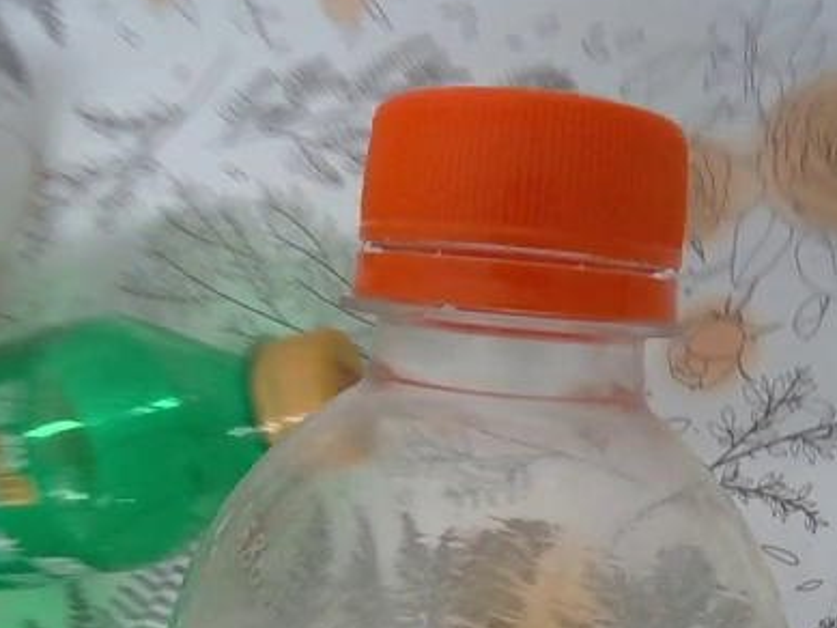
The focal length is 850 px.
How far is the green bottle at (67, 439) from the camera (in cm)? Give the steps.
True size ≈ 5.5 cm
Edge pixels: (46, 332), (94, 571)
Size in the image = √((94 - 46)² + (571 - 332)²) = 244 px
Distance from the camera = focal length × true size / size in the image = 850 × 5.5 / 244 = 19.2 cm
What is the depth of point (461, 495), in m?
0.07
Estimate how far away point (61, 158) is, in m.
0.25
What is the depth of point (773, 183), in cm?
20.2
